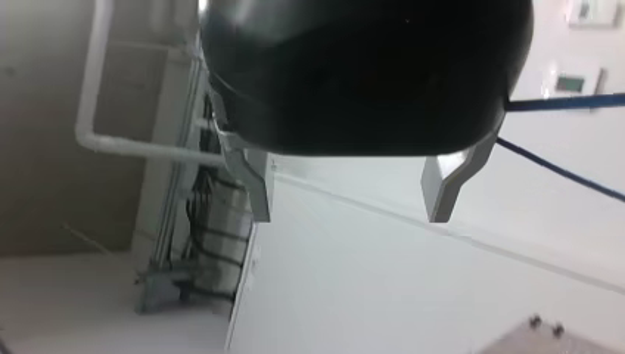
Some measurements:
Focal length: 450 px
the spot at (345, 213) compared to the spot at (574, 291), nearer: the spot at (574, 291)
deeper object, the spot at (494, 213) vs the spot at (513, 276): the spot at (494, 213)
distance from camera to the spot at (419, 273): 1.2 m
